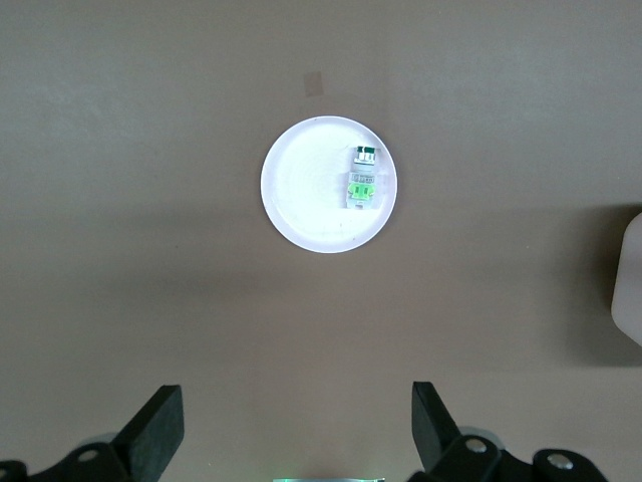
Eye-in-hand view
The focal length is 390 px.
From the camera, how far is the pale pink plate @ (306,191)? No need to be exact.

54cm

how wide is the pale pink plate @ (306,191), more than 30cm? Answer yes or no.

no

